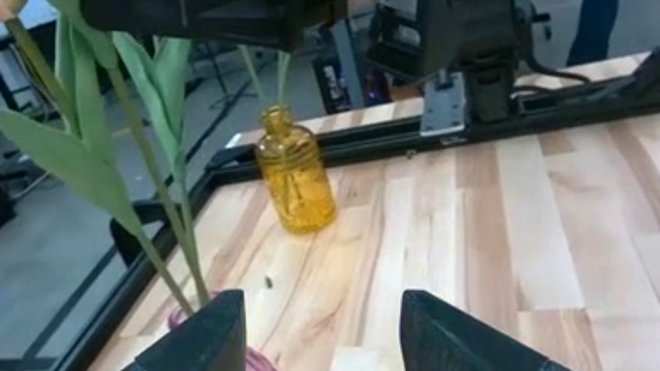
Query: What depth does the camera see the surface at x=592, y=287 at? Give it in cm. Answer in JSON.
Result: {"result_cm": 41.3}
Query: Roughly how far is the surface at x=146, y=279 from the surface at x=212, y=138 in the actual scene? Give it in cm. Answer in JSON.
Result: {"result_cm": 332.1}
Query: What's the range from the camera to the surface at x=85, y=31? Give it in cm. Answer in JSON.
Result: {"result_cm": 19.4}
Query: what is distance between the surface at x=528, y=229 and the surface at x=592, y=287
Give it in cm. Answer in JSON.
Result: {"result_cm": 9.2}
